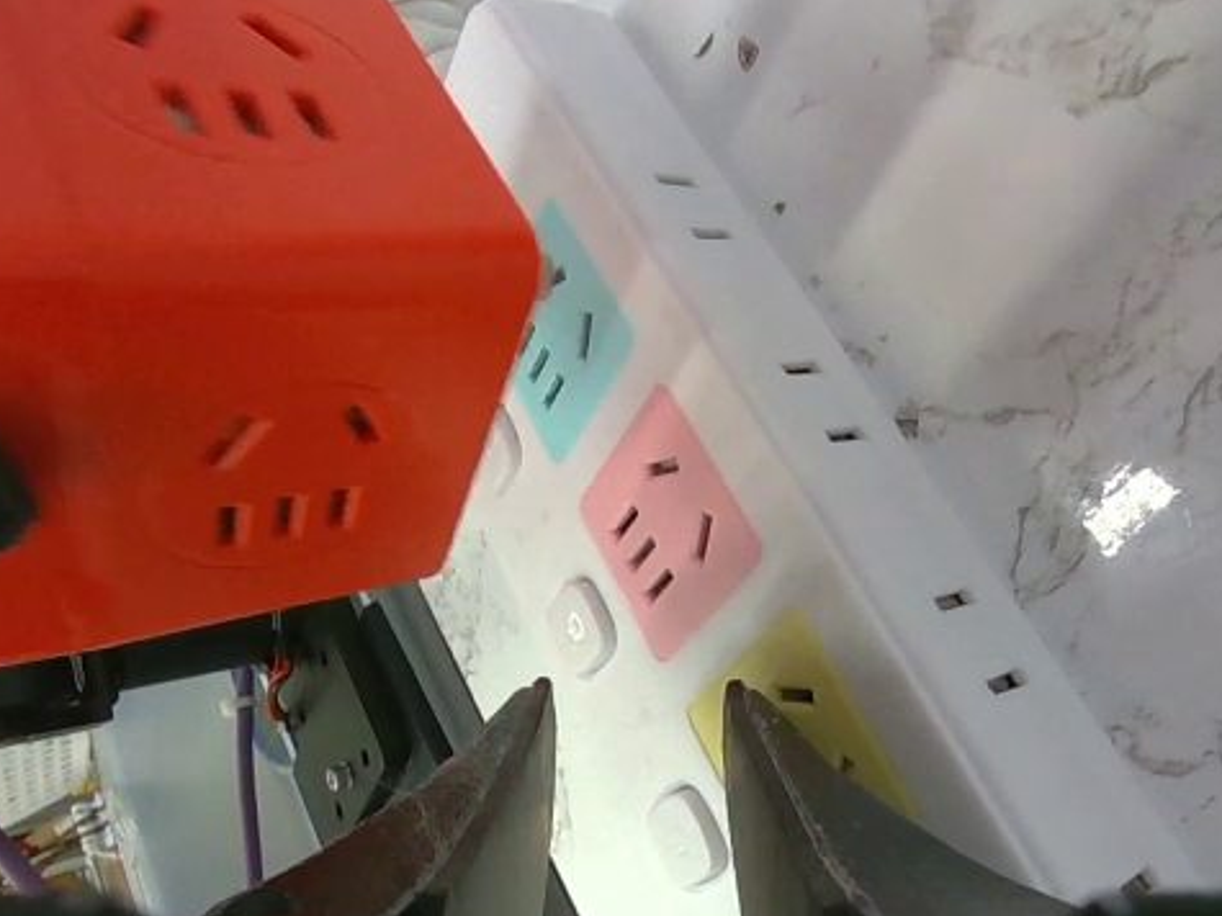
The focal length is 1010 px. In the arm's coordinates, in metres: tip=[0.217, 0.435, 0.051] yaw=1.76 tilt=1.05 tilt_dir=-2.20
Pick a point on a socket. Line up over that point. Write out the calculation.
Socket: pixel (865, 443)
Where the gripper would land: (709, 692)
Offset right in the image ≈ 0.017 m
Offset up in the image ≈ 0.039 m
Image right, in the arm's axes = (cos(yaw), sin(yaw)) = (cos(1.76), sin(1.76)) = (-0.188, 0.982)
Image up, in the arm's axes = (-sin(yaw), cos(yaw)) = (-0.982, -0.188)
Move = offset right · image right + offset up · image up = 0.017 · (-0.188, 0.982) + 0.039 · (-0.982, -0.188) = (-0.041, 0.009) m
Target = tip + move = (0.217, 0.435) + (-0.041, 0.009) = (0.176, 0.444) m
Length of the move = √((-0.041)² + 0.009²) = 0.042 m
Lined up to begin with (within 0.02 m)? 0.042 ≥ 0.02, so no
